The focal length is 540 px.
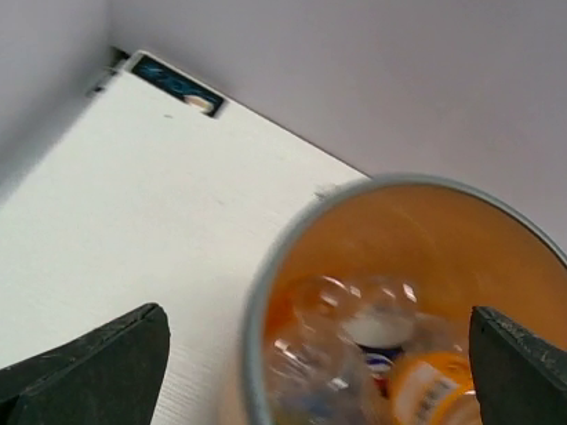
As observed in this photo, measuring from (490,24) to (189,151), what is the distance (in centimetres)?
32.9

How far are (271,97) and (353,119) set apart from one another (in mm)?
99

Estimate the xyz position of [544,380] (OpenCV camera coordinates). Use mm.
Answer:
(45, 29, 87)

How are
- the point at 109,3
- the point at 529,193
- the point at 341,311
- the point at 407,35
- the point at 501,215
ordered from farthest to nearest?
the point at 109,3
the point at 529,193
the point at 407,35
the point at 341,311
the point at 501,215

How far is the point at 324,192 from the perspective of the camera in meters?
0.628

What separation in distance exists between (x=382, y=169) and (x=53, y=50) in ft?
1.201

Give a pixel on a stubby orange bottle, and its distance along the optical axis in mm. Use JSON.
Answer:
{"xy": [439, 420], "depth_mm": 309}

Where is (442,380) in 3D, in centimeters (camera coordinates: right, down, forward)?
(10.0, 10.5, 32.6)

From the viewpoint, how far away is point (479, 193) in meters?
0.350

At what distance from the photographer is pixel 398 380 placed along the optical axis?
1.130 feet

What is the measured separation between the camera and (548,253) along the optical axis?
35.0 cm

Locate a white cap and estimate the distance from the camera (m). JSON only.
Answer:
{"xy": [381, 327], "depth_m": 0.378}

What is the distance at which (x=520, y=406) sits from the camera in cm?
9.9

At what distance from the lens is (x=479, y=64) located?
47.9 centimetres

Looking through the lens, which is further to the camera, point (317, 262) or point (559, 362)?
point (317, 262)

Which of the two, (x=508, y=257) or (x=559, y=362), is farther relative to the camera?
(x=508, y=257)

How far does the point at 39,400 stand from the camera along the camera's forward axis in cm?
8.8

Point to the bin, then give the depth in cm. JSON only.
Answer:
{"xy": [258, 335], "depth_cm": 27.7}

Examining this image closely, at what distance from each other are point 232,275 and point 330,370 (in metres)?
0.242

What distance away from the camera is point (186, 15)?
0.588m

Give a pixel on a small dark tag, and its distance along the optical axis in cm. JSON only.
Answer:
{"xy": [181, 84], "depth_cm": 64.3}
